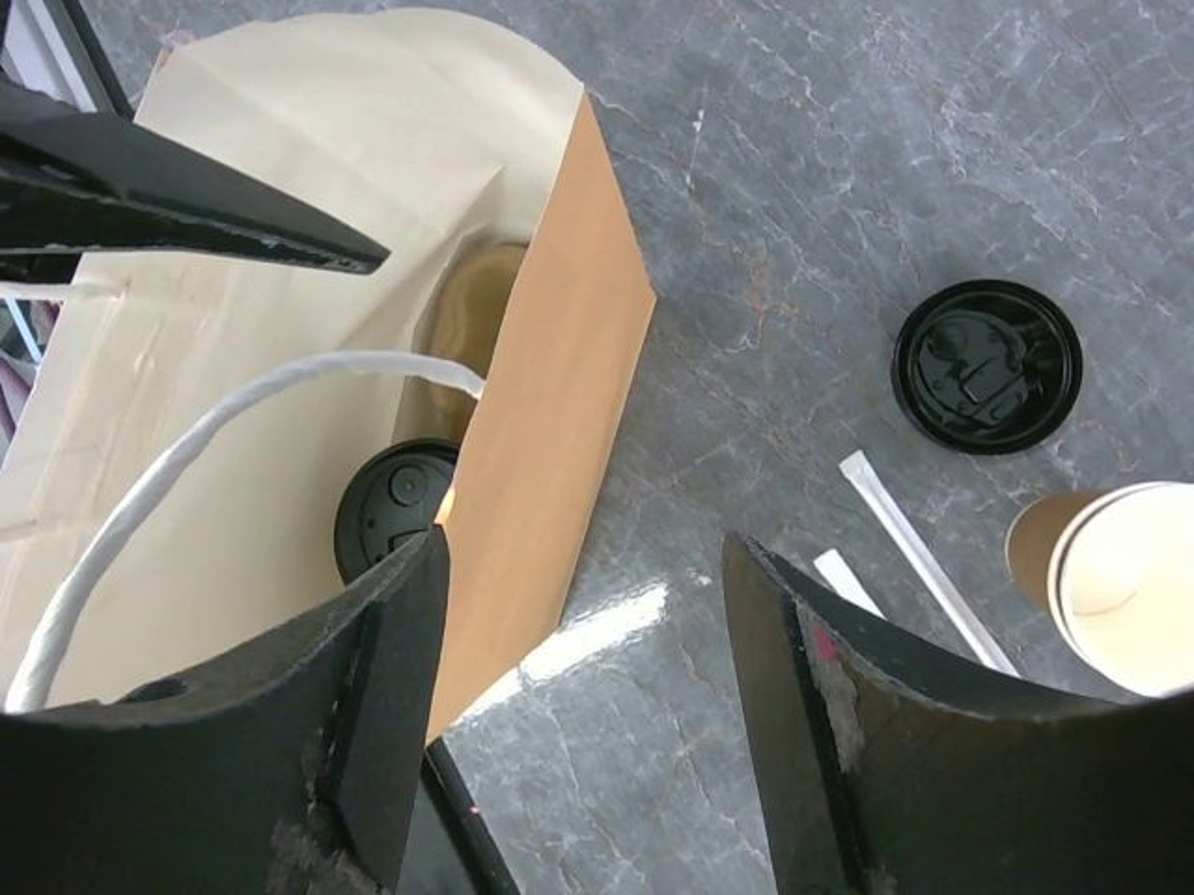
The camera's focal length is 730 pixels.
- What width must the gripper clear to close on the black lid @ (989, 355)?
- Approximately 3.6 inches.
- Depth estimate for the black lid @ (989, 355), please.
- I'd say 15.2 inches.
